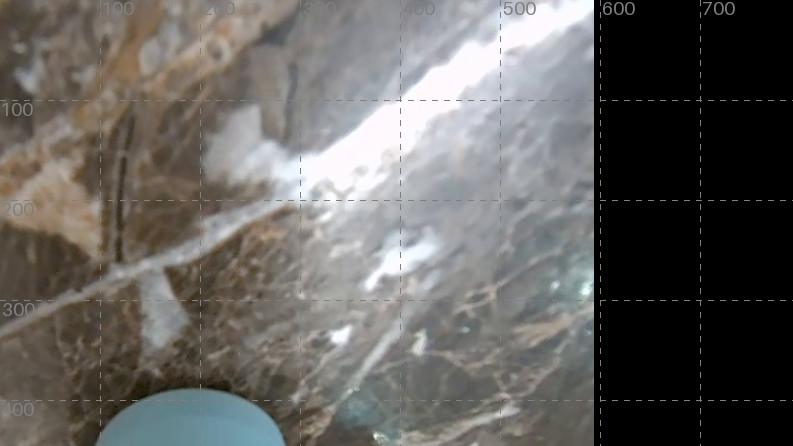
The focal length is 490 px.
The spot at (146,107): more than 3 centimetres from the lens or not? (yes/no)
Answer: yes
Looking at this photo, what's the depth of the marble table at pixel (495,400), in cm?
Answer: Close to 10.7 centimetres.
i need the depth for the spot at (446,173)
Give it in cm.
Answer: Around 8.3 centimetres.
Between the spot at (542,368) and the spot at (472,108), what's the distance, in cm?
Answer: About 5.5 centimetres, straight-line.
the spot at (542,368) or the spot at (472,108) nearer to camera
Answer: It looks like the spot at (472,108) is nearer.
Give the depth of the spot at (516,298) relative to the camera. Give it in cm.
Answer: Its depth is about 9.6 centimetres.
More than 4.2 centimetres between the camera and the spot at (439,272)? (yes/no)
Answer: yes
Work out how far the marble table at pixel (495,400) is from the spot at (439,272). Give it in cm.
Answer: My estimate is 3.5 centimetres.
